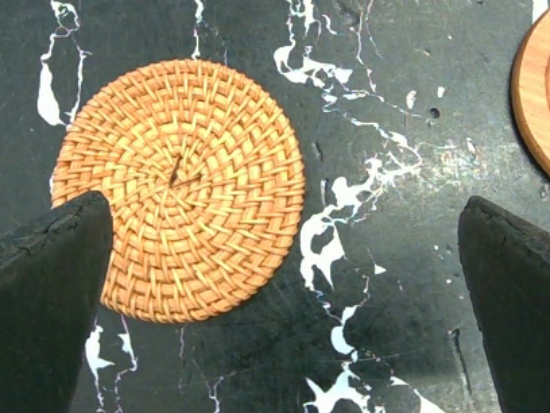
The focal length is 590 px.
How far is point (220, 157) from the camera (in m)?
0.218
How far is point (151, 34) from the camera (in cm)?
23.8
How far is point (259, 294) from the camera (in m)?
0.212
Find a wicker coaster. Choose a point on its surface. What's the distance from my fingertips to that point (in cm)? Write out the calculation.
Where the fingertips would meet: pixel (283, 207), depth ≈ 14.9 cm
Wicker coaster: pixel (182, 145), depth ≈ 22.1 cm
Ahead = object depth - fingertip depth = 22.1 - 14.9 = 7.2 cm
Right of the fingertips ≈ -3.9 cm
Down from the fingertips ≈ -1.5 cm
Total distance = sqrt(ahead^2 + right^2 + down^2) = sqrt(7.2^2 + (-3.9)^2 + (-1.5)^2) = 8.3 cm
